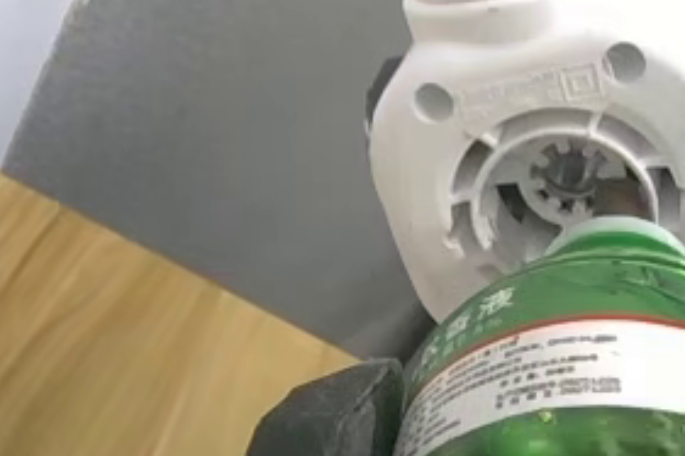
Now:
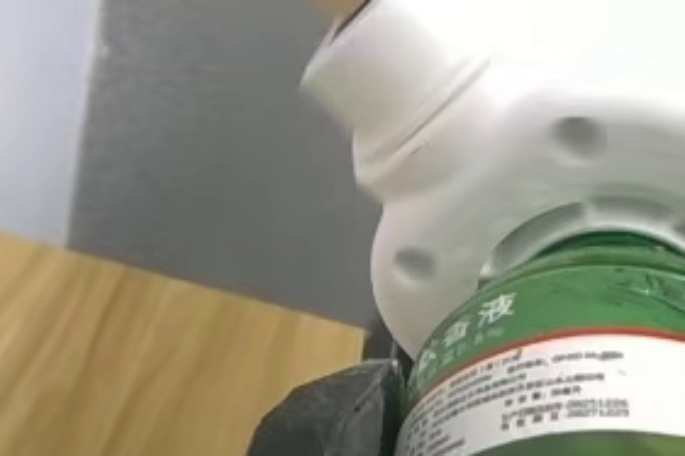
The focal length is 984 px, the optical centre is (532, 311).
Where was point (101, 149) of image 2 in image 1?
[58, 91]
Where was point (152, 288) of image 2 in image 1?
[84, 232]
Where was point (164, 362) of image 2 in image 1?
[82, 303]
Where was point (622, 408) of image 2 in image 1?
moved
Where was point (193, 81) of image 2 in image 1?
[166, 48]
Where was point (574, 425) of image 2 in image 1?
moved
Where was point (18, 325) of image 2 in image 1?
out of view
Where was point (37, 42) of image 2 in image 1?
out of view
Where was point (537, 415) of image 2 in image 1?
moved
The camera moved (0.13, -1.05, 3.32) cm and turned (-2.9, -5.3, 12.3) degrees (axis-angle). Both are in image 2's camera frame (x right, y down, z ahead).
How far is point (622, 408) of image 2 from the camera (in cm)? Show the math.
Match in image 1: it moved, so can't triangulate
Depth by eye ≈ 7.7 cm
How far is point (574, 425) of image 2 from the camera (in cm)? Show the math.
Match in image 1: it moved, so can't triangulate
Depth by eye ≈ 7.6 cm
